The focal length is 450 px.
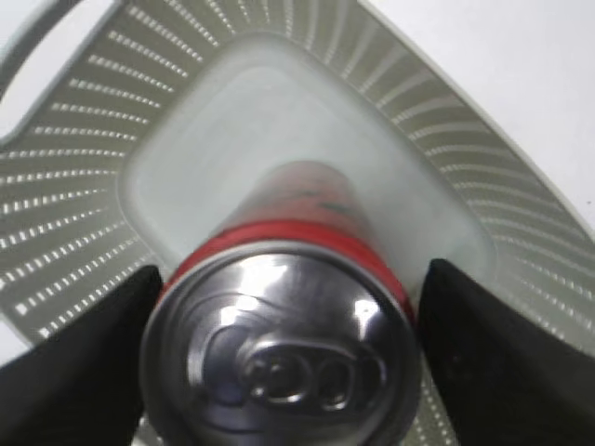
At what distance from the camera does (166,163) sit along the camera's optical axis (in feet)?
0.79

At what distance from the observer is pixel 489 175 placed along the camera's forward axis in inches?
8.51

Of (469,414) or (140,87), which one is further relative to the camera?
(140,87)

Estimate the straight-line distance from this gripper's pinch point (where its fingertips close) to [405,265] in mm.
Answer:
122

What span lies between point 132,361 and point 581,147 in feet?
0.68

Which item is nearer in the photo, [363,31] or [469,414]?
[469,414]

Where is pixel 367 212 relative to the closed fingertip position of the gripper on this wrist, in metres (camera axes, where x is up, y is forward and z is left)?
(0.022, 0.106, -0.035)

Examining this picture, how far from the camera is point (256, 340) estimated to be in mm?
88

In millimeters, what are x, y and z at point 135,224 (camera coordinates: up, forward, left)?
(-10, 246, 88)

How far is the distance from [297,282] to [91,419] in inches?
1.73

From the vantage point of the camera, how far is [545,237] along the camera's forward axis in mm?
218

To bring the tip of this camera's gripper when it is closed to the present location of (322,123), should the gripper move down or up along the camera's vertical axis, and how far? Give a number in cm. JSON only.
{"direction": "up", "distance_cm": 6.6}

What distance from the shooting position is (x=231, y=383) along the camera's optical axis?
89 mm

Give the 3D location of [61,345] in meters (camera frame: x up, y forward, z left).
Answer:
(-0.025, 0.083, 0.043)

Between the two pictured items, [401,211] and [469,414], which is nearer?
[469,414]

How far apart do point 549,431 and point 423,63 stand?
0.18 meters

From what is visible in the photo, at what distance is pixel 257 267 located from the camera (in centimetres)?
9.0

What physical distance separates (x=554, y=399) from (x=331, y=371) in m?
0.04

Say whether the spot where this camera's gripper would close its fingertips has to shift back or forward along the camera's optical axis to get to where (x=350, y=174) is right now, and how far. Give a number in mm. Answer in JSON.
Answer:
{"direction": "forward", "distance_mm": 105}

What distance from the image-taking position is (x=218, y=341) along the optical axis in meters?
0.09

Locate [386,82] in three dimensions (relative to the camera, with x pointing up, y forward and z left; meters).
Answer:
(0.058, 0.214, -0.041)

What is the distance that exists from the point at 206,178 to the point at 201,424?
0.16m

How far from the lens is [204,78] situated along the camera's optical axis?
228 millimetres

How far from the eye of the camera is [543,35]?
7.97 inches

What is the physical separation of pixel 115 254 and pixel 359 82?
0.504 ft
